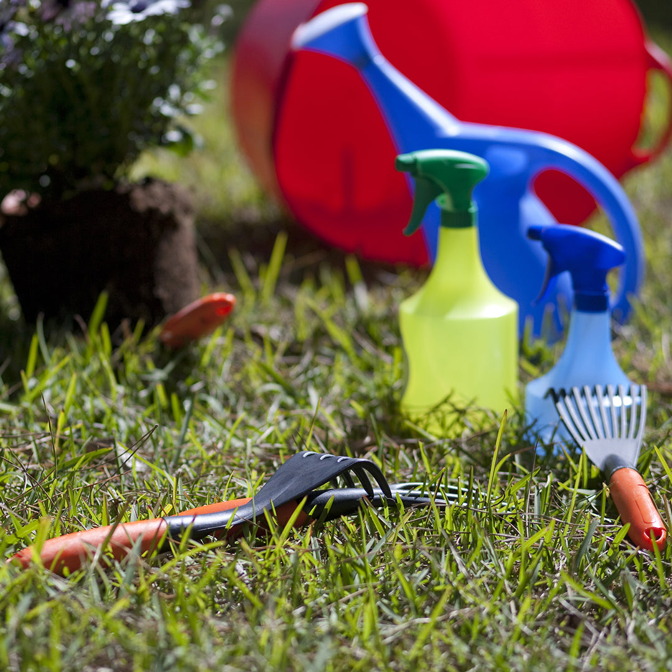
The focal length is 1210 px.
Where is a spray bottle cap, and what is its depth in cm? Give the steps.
Position in the image: (443, 185)
Endpoints: (419, 150), (472, 226)
Apparent size = √((472 − 419)² + (226 − 150)²) = 93 px
Real size ≈ 7.3 cm
Distance = focal length × real size / apparent size = 1210 × 7.3 / 93 = 95.0 cm
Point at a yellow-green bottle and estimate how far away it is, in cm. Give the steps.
Position in the image: (455, 301)
Endpoints: (443, 150), (453, 430)
Apparent size = √((453 − 443)² + (430 − 150)²) = 280 px
Real size ≈ 22.7 cm
Distance = focal length × real size / apparent size = 1210 × 22.7 / 280 = 98.1 cm
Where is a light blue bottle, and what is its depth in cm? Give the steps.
Position in the image: (583, 321)
Endpoints: (563, 440), (585, 228)
Apparent size = √((585 − 563)² + (440 − 228)²) = 213 px
Real size ≈ 16.5 cm
Distance = focal length × real size / apparent size = 1210 × 16.5 / 213 = 93.7 cm
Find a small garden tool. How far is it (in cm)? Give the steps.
Position in the image: (241, 511)
Endpoints: (9, 561), (455, 494)
Apparent size = √((455 − 9)² + (561 − 494)²) = 451 px
Real size ≈ 30.8 cm
Distance = focal length × real size / apparent size = 1210 × 30.8 / 451 = 82.6 cm
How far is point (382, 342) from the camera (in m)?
1.156
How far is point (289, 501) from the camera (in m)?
0.825
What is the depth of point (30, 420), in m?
0.973
